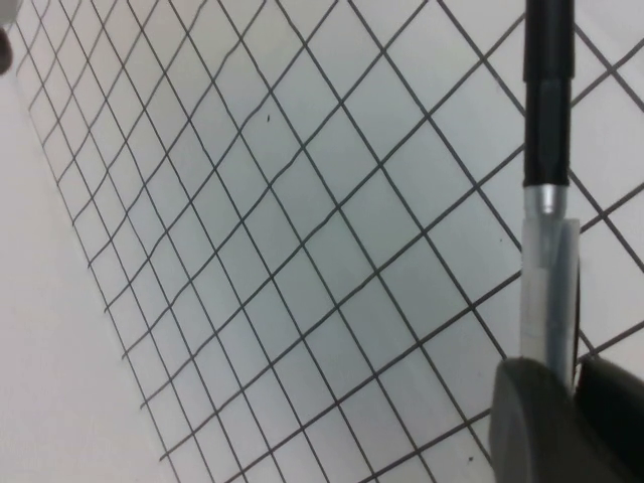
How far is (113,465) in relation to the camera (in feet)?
1.857

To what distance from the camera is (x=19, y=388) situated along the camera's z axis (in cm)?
55.9

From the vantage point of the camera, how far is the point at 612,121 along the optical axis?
0.302 metres

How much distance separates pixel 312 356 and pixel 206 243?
0.530 feet

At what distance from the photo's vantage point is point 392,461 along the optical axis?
1.353 feet

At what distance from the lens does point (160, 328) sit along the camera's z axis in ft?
2.054

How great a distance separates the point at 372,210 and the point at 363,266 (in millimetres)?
40

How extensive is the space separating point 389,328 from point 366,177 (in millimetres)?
104

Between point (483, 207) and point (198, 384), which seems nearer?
point (483, 207)

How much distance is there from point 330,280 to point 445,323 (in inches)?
4.03

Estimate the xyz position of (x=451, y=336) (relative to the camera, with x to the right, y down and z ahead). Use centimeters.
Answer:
(8.2, 5.4, 37.4)

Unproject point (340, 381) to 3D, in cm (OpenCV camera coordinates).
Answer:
(1.6, 9.7, 44.5)

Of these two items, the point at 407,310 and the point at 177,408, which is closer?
the point at 407,310

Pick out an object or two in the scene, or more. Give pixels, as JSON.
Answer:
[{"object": "pen", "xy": [548, 91]}, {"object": "translucent grey cap", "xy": [550, 292]}]

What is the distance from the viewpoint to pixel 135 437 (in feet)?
1.937

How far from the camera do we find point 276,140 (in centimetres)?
48.4

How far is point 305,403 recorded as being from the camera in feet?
1.555
